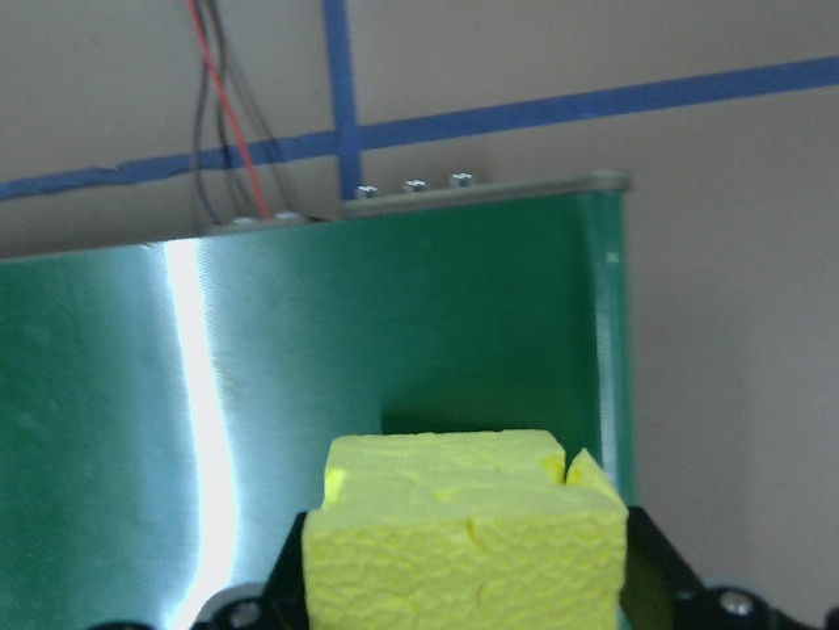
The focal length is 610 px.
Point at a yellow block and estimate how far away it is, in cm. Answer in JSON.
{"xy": [438, 530], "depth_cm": 12.6}
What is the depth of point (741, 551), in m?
0.227
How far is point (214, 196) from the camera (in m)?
0.259
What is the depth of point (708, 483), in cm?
22.8
